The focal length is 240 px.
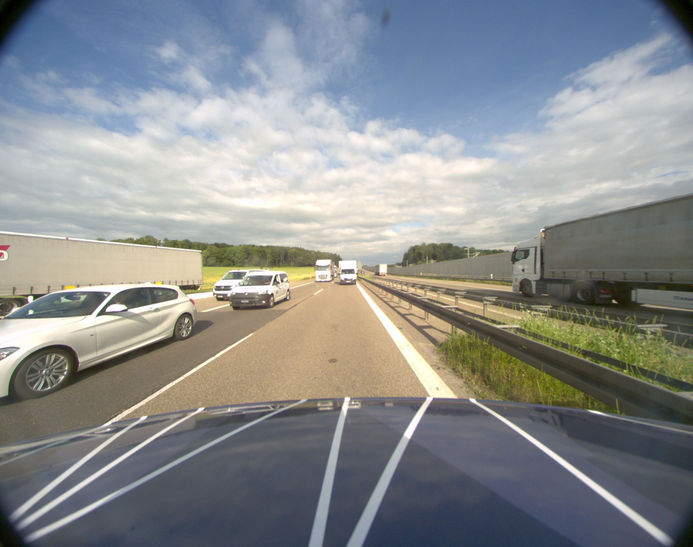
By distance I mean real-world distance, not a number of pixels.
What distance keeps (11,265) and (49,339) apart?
49.6 ft

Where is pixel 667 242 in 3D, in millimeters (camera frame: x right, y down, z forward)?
(10737, -1140, 8176)

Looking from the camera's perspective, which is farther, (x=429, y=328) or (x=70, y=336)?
(x=429, y=328)

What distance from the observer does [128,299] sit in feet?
15.9

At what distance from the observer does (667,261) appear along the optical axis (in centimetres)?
817

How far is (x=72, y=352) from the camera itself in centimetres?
354

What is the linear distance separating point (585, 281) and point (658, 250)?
2.74m

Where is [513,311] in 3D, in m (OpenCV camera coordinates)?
(4.14, 0.87, 6.07)

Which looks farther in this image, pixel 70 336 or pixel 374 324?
pixel 374 324

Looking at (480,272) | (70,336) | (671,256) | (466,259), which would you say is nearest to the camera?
(70,336)

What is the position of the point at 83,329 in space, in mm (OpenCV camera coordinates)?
(-4132, 841, 3801)

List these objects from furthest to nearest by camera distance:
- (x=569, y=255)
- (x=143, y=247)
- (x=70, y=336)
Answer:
1. (x=143, y=247)
2. (x=569, y=255)
3. (x=70, y=336)

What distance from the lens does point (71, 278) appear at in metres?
14.0

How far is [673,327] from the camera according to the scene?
23.3ft

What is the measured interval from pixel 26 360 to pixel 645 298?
52.4 feet

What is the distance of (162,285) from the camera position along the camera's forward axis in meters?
19.2

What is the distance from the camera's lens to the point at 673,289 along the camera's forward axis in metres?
9.37

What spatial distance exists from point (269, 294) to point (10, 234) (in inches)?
526

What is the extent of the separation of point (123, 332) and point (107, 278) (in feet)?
53.0

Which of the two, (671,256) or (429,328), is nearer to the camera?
(429,328)

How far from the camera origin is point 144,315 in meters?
4.90

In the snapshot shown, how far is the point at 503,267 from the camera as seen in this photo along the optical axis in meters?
39.1

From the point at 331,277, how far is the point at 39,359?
1618 inches
